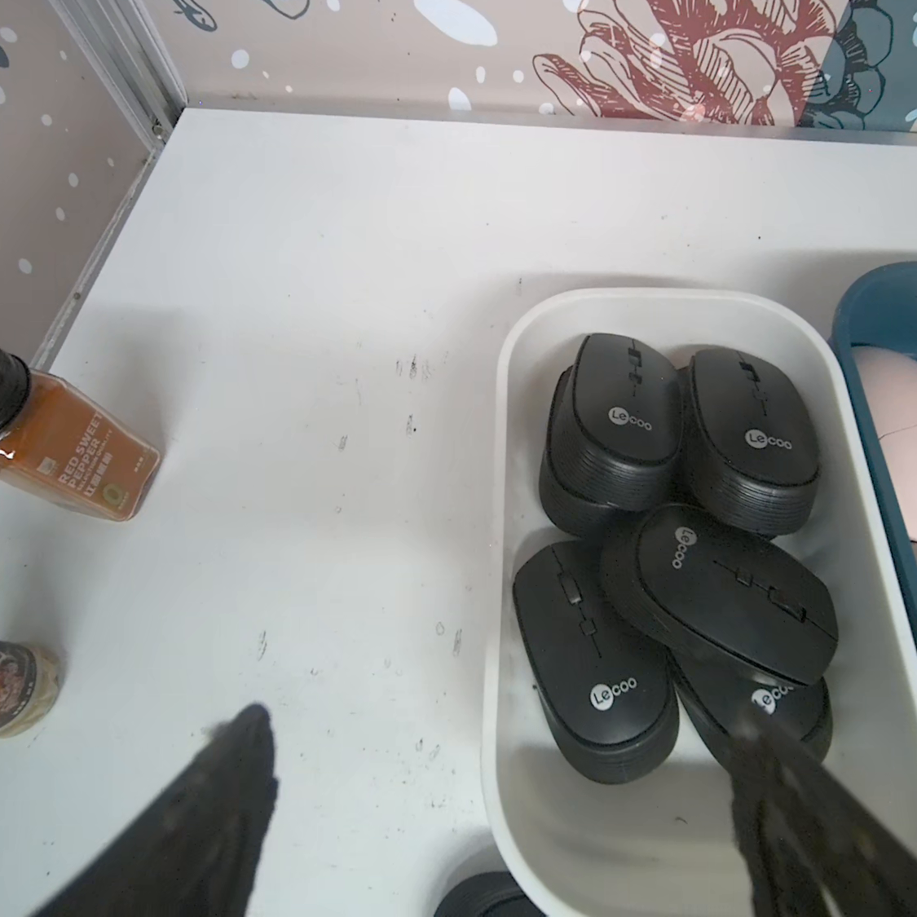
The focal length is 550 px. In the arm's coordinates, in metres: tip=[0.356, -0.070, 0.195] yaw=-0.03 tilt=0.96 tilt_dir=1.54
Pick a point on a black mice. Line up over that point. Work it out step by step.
Black mice: pixel (600, 670)
Spot straight below the gripper: (499, 731)
Error right in the picture ~ 0.043 m
Error up in the picture ~ 0.021 m
Picture right, in the arm's axes = (cos(yaw), sin(yaw)) = (cos(-0.03), sin(-0.03)) = (1.000, -0.030)
Picture up, in the arm's axes = (-sin(yaw), cos(yaw)) = (0.030, 1.000)
Move = error right * picture right + error up * picture up = 0.043 * (1.000, -0.030) + 0.021 * (0.030, 1.000) = (0.044, 0.020) m
New position = tip + move = (0.356, -0.070) + (0.044, 0.020) = (0.400, -0.050) m
Length of the move = sqrt(0.044**2 + 0.020**2) = 0.048 m
Lined up already (within 0.02 m)? 0.048 >= 0.02, so no
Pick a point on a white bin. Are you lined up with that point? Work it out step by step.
White bin: pixel (606, 850)
Spot straight below the gripper: (499, 731)
Error right in the picture ~ 0.044 m
Error up in the picture ~ -0.042 m
Picture right, in the arm's axes = (cos(yaw), sin(yaw)) = (cos(-0.03), sin(-0.03)) = (1.000, -0.030)
Picture up, in the arm's axes = (-sin(yaw), cos(yaw)) = (0.030, 1.000)
Move = error right * picture right + error up * picture up = 0.044 * (1.000, -0.030) + (-0.042) * (0.030, 1.000) = (0.043, -0.043) m
New position = tip + move = (0.356, -0.070) + (0.043, -0.043) = (0.399, -0.113) m
Length of the move = sqrt(0.043**2 + (-0.043)**2) = 0.061 m
Lined up (within 0.02 m)? 0.061 >= 0.02, so no
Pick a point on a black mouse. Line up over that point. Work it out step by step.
Black mouse: pixel (752, 450)
Spot straight below the gripper: (499, 731)
Error right in the picture ~ 0.111 m
Error up in the picture ~ 0.100 m
Picture right, in the arm's axes = (cos(yaw), sin(yaw)) = (cos(-0.03), sin(-0.03)) = (1.000, -0.030)
Picture up, in the arm's axes = (-sin(yaw), cos(yaw)) = (0.030, 1.000)
Move = error right * picture right + error up * picture up = 0.111 * (1.000, -0.030) + 0.100 * (0.030, 1.000) = (0.114, 0.097) m
New position = tip + move = (0.356, -0.070) + (0.114, 0.097) = (0.470, 0.027) m
Length of the move = sqrt(0.114**2 + 0.097**2) = 0.150 m
Lined up already (within 0.02 m)? 0.150 >= 0.02, so no
